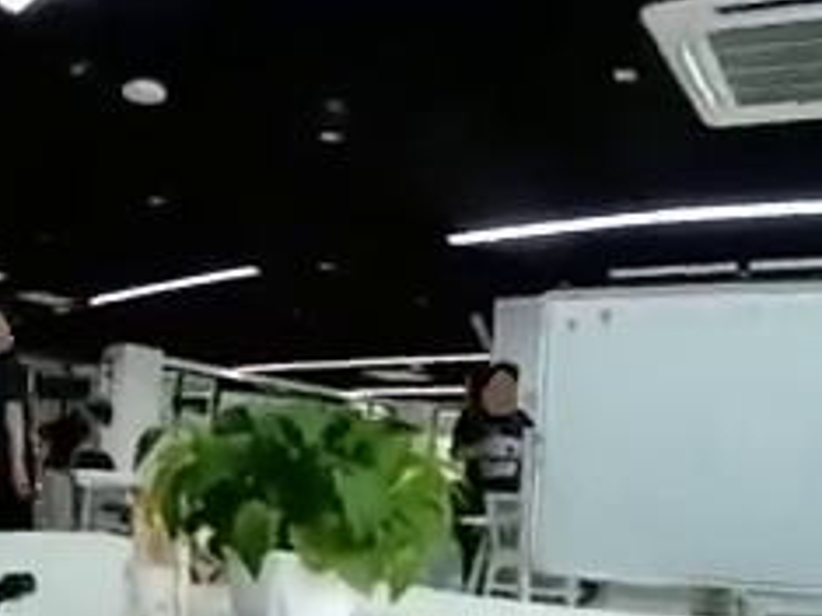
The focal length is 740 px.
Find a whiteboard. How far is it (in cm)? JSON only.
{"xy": [708, 418], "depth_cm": 141.7}
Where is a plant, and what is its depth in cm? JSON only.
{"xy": [348, 488], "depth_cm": 72.6}
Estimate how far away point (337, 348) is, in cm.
538.4
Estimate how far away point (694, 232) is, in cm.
465.5
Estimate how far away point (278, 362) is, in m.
5.400
